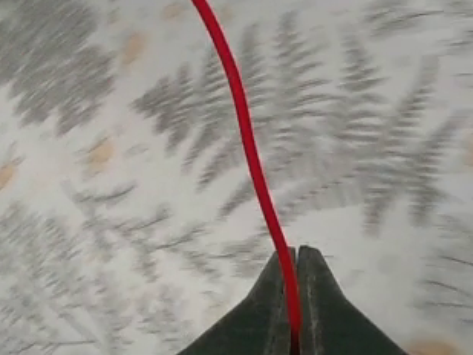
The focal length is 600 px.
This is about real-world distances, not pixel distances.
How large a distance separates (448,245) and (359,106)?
68mm

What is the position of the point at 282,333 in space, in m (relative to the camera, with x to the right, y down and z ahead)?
(0.007, 0.024, 0.091)

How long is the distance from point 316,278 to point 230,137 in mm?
154

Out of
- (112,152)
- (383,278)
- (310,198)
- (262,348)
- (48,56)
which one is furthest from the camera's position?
(48,56)

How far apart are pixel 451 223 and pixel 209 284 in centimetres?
10.0

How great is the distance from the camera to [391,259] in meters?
0.216

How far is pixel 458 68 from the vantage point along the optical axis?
0.747 feet

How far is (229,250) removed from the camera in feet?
0.816

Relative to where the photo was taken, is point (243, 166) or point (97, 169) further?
point (97, 169)

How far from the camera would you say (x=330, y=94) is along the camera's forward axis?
0.250 meters

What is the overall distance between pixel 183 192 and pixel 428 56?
11.9 centimetres

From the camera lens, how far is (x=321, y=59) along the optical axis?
0.846ft

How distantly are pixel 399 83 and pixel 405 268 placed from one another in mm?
75

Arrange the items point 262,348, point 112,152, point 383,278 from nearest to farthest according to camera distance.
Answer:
point 262,348
point 383,278
point 112,152

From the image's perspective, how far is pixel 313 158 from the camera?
24.4 centimetres

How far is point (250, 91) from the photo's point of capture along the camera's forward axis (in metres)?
0.269

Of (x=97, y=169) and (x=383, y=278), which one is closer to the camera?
(x=383, y=278)

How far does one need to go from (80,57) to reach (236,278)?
155mm

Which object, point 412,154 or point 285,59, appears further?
point 285,59

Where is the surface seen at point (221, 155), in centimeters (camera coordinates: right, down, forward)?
(-0.6, -1.0, 26.6)

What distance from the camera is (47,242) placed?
0.968 feet

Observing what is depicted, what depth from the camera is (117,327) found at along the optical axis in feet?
0.859

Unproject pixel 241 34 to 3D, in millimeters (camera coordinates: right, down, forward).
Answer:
(3, -67, 282)
